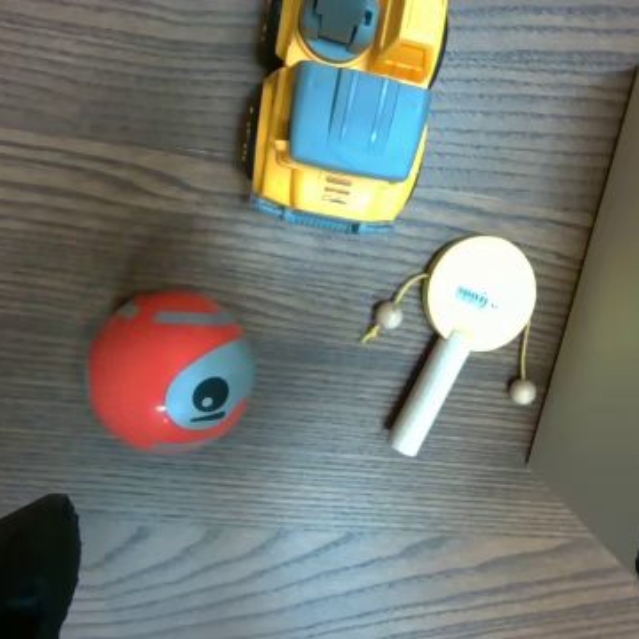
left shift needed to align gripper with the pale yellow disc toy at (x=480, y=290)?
No.
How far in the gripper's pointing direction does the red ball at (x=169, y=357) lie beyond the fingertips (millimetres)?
91 mm.
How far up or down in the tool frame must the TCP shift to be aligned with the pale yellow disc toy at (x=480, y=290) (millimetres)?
Down: 25 mm.
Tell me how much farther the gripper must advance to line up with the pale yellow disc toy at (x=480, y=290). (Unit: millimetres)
158 mm.
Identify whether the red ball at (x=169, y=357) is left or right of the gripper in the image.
Left.
